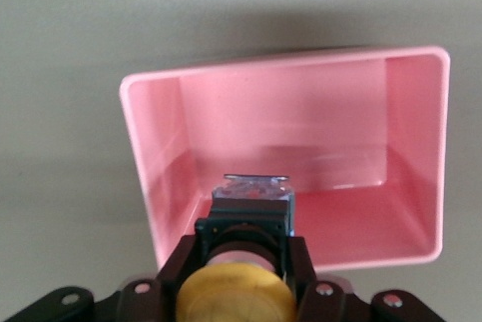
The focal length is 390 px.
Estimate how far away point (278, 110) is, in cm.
24.8
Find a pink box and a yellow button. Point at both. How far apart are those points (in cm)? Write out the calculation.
Pink box: at (349, 122), depth: about 25.1 cm
Yellow button: at (236, 309), depth: about 11.4 cm
Difference across the image: about 8.2 cm
Depth difference = 25.1 - 11.4 = 13.7 cm
Distance = sqrt(difference across the image^2 + depth difference^2) = sqrt(8.2^2 + 13.7^2) = 16.0 cm
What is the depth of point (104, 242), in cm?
27.6
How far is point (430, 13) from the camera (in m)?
0.231
